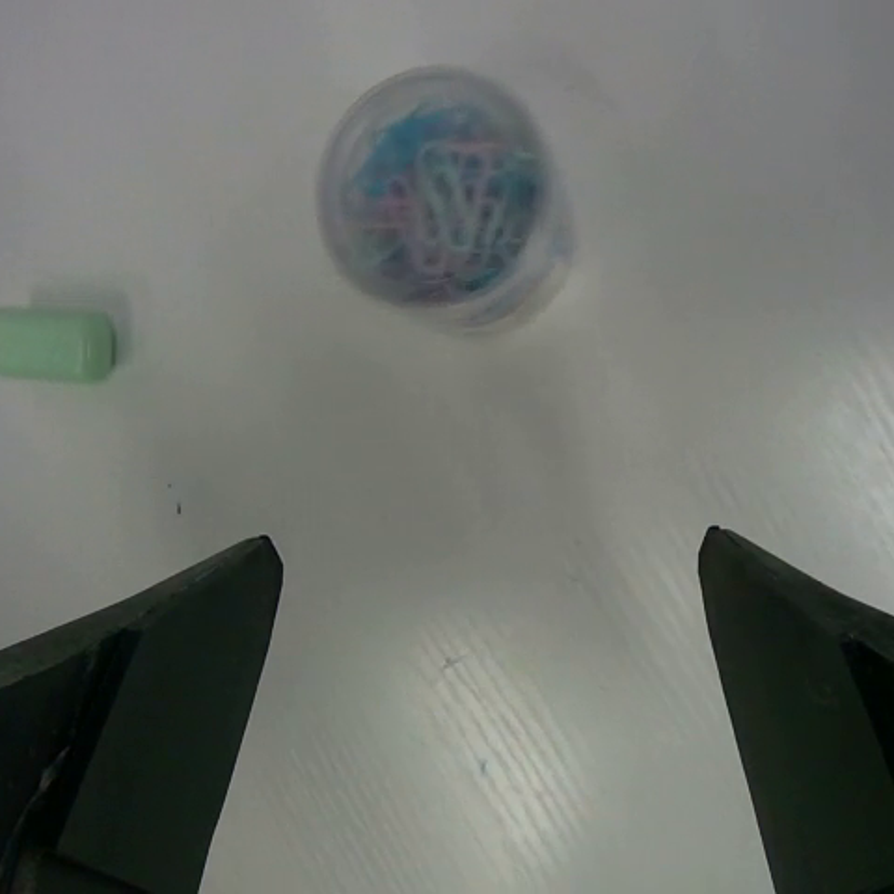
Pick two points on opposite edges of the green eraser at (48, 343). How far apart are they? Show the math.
Real span ≈ 2.3 cm
Edges: (46, 378), (50, 309)
Apparent span = √((50 − 46)² + (378 − 309)²) = 69 px
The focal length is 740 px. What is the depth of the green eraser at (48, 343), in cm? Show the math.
Depth = focal length × real span ÷ apparent span = 740 × 2.3 ÷ 69 = 24.7 cm
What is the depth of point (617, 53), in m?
0.216
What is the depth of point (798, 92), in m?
0.208
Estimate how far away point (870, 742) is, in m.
0.079
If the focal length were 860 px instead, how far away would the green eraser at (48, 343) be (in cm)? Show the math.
Depth = focal length × real span ÷ apparent span = 860 × 2.3 ÷ 69 = 28.7 cm
